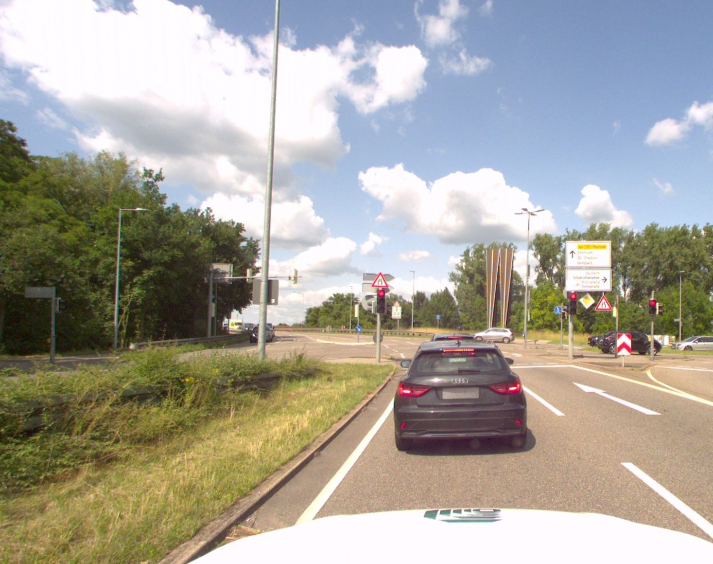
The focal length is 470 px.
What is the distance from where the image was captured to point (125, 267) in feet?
117

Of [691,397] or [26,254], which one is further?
[26,254]

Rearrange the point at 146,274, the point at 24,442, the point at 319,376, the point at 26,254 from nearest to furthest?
1. the point at 24,442
2. the point at 319,376
3. the point at 26,254
4. the point at 146,274

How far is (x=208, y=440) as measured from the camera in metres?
6.12

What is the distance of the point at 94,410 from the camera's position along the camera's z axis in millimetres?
5777

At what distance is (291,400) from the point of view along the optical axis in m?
9.29

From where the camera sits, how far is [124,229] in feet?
110

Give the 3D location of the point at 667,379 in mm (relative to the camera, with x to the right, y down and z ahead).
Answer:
(9082, 2751, 12066)

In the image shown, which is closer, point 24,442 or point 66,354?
point 24,442

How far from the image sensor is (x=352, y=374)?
49.8 ft

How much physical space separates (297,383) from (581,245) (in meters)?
16.7

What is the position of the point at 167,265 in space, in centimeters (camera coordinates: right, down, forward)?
(-1237, -94, 3612)

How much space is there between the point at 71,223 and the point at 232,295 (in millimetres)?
16604

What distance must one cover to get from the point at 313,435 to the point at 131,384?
231 cm

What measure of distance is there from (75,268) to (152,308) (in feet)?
43.1

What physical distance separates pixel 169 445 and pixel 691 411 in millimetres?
8254

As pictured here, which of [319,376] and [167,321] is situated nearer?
[319,376]

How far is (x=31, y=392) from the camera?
510 cm

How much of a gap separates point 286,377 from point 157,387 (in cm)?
505

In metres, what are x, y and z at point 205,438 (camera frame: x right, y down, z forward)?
(-1.81, 1.95, 6.26)

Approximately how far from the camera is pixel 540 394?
32.6 ft

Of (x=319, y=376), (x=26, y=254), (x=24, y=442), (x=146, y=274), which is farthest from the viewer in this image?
(x=146, y=274)

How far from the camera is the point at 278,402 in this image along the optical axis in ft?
29.2
